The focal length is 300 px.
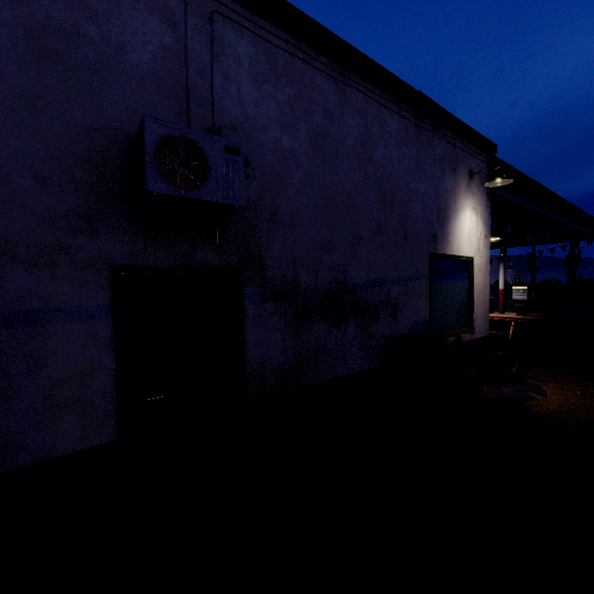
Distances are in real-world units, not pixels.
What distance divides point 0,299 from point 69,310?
0.37 m

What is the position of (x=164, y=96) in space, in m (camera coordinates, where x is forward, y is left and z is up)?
(2.56, 1.14, 1.72)

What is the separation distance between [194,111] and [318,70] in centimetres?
180

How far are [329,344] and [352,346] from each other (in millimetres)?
424

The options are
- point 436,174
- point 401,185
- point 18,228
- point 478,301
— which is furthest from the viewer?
point 478,301

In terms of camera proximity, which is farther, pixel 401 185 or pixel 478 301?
pixel 478 301

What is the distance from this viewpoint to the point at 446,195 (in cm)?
551

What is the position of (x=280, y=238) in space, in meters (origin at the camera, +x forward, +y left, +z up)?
(3.32, 0.18, 0.65)

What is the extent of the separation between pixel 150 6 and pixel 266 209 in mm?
1874

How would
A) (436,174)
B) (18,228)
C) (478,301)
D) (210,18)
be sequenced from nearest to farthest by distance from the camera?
(18,228)
(210,18)
(436,174)
(478,301)

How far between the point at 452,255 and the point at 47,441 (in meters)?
6.18

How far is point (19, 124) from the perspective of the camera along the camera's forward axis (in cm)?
202

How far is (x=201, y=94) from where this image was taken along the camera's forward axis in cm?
275

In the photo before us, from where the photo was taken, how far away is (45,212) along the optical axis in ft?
6.92

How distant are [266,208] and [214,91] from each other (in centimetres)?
116

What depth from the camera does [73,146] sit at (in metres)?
2.19

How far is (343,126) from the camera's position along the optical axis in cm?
386

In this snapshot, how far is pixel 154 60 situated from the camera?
8.21 feet

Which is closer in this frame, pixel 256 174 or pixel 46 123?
pixel 46 123

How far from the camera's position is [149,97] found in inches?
98.0

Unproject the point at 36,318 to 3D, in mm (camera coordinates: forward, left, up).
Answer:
(2096, 1837, -154)

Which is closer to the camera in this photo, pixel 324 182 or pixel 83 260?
pixel 83 260

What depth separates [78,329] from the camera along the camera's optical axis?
224cm
